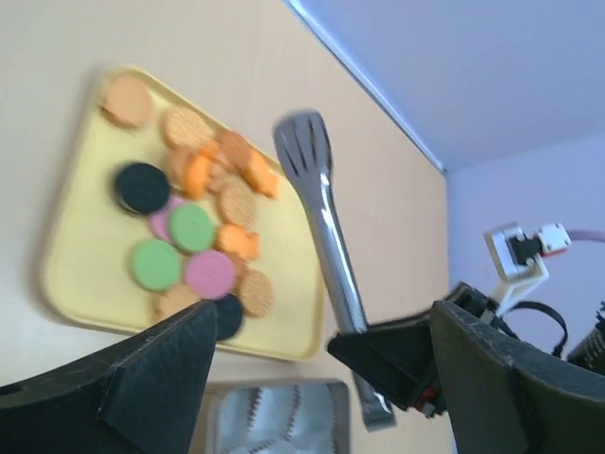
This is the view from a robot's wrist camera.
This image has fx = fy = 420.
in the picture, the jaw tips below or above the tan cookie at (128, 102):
Below
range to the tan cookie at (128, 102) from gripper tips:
301 mm
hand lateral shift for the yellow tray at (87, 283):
Left: 185 mm
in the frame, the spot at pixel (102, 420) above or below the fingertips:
Below
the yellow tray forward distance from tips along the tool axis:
106 mm
